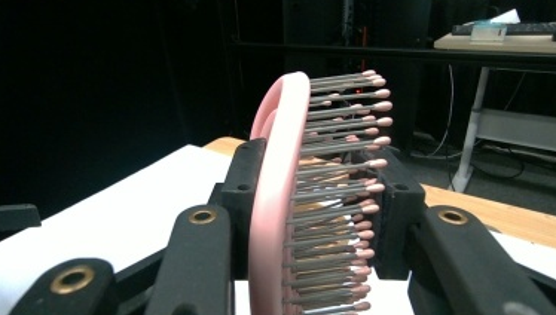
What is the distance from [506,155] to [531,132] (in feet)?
1.652

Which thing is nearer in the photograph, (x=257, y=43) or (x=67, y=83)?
(x=67, y=83)

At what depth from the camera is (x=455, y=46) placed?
1.065 meters

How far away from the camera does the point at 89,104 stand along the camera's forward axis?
1.143 m

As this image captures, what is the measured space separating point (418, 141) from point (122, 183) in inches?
74.23

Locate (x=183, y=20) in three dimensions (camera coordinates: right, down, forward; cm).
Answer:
(-40.4, -59.1, 138.8)

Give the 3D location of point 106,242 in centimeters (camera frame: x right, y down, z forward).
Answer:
(-22.9, 11.4, 43.4)

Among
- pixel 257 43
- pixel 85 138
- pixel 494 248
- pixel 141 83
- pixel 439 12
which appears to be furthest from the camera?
pixel 439 12

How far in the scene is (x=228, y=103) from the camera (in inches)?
63.38

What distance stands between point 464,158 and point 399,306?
4.896ft

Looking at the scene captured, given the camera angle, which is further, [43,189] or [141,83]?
[141,83]

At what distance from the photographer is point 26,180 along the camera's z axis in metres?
1.026

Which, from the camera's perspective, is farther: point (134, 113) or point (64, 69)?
point (134, 113)

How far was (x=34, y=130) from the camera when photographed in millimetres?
1017

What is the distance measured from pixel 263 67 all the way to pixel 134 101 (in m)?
0.594

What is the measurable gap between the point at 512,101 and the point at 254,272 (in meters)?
1.772

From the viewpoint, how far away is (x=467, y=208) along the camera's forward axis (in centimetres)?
45.5

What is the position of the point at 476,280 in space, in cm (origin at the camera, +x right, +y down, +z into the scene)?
(3.4, 2.1, 5.4)

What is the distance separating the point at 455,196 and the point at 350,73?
5.655 ft

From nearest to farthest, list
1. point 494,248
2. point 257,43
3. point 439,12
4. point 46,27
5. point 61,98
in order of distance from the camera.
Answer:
1. point 494,248
2. point 46,27
3. point 61,98
4. point 257,43
5. point 439,12

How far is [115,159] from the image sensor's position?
1.267 meters

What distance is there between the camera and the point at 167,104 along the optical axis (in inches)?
56.16

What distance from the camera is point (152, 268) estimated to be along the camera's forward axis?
69 mm
